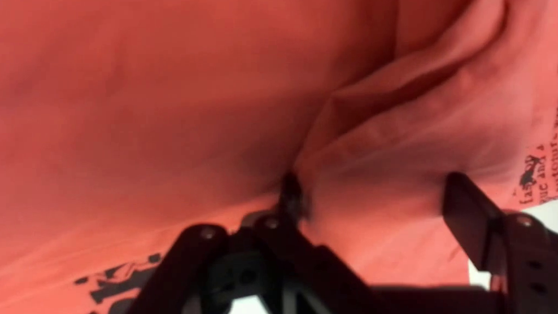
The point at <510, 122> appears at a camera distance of 0.136m.
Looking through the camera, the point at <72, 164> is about 0.130m away.
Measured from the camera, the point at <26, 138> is 0.121m away.
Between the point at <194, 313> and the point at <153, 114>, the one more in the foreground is the point at <194, 313>.
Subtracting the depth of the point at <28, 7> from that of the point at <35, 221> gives 0.025m.
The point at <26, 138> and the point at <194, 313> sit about 0.075m from each other.
